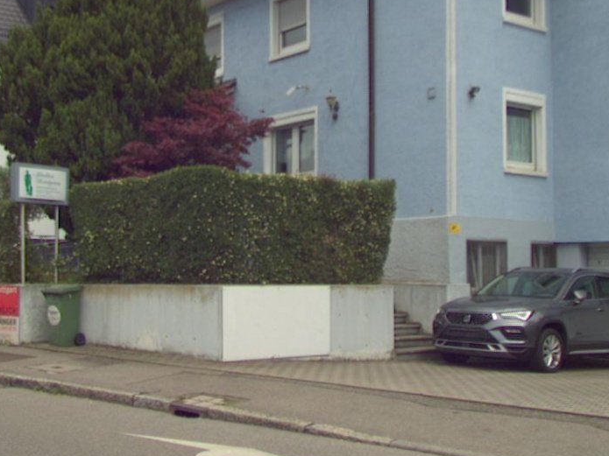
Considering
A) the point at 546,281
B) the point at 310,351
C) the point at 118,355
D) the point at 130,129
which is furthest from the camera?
the point at 546,281

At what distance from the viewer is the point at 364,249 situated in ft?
45.7

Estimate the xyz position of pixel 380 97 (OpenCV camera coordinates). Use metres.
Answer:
(1.38, -2.37, 16.66)

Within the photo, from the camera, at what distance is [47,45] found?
50.8 feet

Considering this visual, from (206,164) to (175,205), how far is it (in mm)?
880

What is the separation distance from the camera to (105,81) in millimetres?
14544

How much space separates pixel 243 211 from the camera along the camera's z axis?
12.1m

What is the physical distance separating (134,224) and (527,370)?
19.3ft

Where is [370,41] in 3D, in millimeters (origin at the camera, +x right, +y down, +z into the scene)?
(1202, -3441, 16937)

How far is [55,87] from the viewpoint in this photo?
48.2 ft

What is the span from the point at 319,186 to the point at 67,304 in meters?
4.16

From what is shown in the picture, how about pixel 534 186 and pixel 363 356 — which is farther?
pixel 534 186

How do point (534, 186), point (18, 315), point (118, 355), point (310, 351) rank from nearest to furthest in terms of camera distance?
1. point (118, 355)
2. point (310, 351)
3. point (18, 315)
4. point (534, 186)

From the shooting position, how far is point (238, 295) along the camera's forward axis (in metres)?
12.0

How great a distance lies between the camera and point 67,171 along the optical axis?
13.9 m

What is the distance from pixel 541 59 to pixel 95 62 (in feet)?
27.5

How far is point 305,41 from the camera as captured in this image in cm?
1833

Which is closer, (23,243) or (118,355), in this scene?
(118,355)

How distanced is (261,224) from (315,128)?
6.04 metres

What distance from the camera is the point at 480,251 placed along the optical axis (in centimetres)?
1594

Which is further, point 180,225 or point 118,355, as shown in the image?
point 180,225

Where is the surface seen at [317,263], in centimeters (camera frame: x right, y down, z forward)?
(17, 52, 1328)

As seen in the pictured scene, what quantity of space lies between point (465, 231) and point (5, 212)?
25.4 ft
